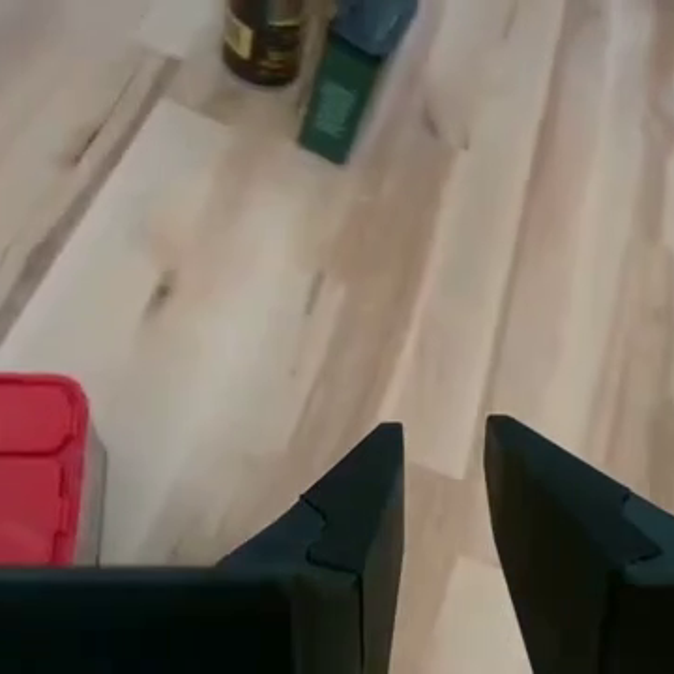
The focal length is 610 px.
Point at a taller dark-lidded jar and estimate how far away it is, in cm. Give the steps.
Location: (278, 34)
Edge pixels: (225, 43), (302, 43)
Apparent size = 302 - 225 = 77 px
Physical size ≈ 4.3 cm
Depth = focal length * physical size / apparent size = 610 * 4.3 / 77 = 34.1 cm
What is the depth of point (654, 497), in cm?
33.8
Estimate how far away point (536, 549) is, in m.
0.080
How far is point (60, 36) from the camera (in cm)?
33.0
